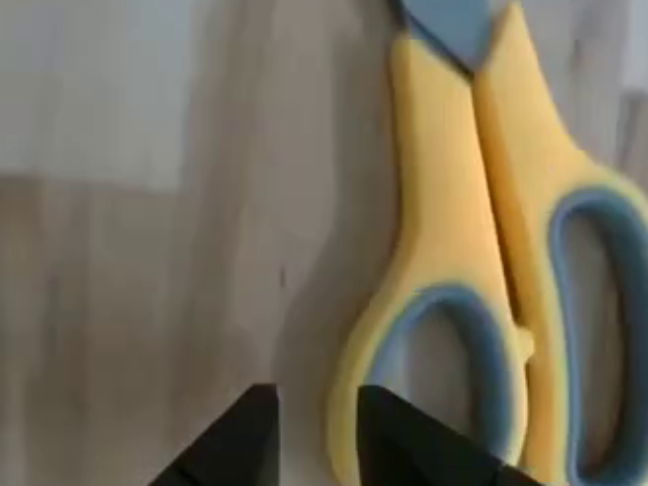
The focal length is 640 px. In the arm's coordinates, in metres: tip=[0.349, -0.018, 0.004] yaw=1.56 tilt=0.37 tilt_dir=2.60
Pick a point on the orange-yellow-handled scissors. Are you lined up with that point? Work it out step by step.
Orange-yellow-handled scissors: pixel (512, 283)
Where the gripper would land: (312, 397)
Offset right in the picture ≈ 0.040 m
Offset up in the picture ≈ 0.020 m
Picture right, in the arm's axes = (cos(yaw), sin(yaw)) = (cos(1.56), sin(1.56)) = (0.011, 1.000)
Picture up, in the arm's axes = (-sin(yaw), cos(yaw)) = (-1.000, 0.011)
Move = offset right × picture right + offset up × picture up = 0.040 × (0.011, 1.000) + 0.020 × (-1.000, 0.011) = (-0.020, 0.040) m
Goal = tip + move = (0.349, -0.018) + (-0.020, 0.040) = (0.329, 0.022) m
Length of the move = √((-0.020)² + 0.040²) = 0.045 m
Lined up (within 0.02 m)? 0.045 ≥ 0.02, so no
